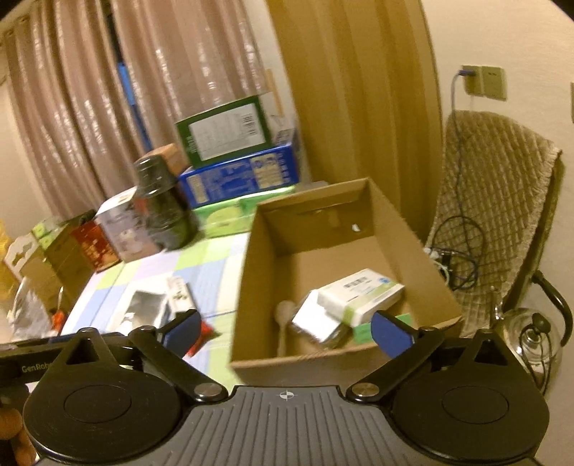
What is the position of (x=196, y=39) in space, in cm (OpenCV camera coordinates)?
(-49.1, -114.8, 108.7)

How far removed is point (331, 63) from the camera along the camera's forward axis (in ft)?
1.992

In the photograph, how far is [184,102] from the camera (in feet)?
4.218

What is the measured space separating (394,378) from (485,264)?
0.745m

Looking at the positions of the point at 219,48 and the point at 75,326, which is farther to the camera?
the point at 219,48

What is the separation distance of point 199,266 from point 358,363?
1.523 ft

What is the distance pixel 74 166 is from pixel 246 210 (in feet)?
5.018

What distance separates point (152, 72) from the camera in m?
1.181

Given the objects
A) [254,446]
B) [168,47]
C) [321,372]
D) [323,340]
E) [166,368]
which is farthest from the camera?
[168,47]

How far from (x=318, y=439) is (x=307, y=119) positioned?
0.767m

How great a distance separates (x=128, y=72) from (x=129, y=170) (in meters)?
0.625

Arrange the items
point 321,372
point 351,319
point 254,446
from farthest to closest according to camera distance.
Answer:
1. point 351,319
2. point 321,372
3. point 254,446

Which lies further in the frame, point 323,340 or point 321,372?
point 323,340

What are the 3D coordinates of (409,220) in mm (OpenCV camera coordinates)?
(461, -104, 923)

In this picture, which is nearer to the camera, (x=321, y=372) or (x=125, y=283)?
(x=321, y=372)

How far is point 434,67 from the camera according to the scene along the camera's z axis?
24.22 inches

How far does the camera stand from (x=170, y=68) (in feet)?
3.813

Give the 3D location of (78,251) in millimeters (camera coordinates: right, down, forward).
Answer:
(-1180, 16, 1201)

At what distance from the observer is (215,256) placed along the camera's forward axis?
0.604 metres

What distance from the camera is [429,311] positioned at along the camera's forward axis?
26.1cm

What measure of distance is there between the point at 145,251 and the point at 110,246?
121 mm

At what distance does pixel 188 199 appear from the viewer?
2.150 ft

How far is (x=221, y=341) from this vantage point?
0.401m
